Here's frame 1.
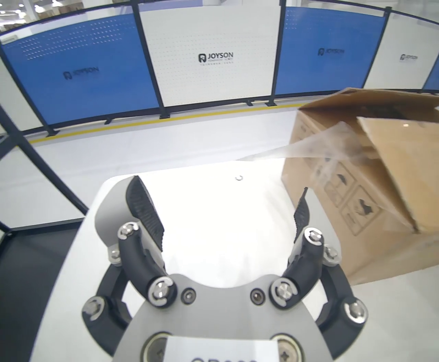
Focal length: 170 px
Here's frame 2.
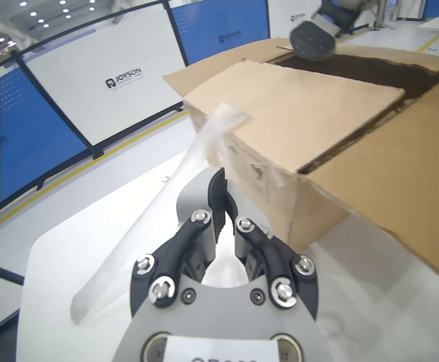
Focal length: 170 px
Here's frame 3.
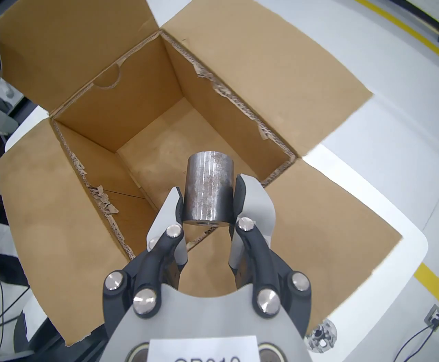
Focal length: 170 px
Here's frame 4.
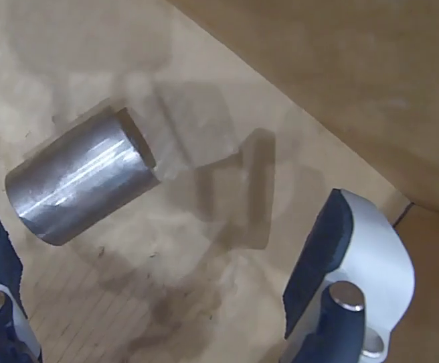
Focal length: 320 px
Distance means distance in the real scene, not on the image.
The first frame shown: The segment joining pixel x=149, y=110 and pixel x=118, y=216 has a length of 237.1 centimetres.
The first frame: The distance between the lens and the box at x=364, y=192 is 15.7 centimetres.
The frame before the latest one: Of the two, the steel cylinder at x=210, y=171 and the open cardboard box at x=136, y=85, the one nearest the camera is the steel cylinder.
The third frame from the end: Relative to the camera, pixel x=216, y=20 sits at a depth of 191.6 centimetres.
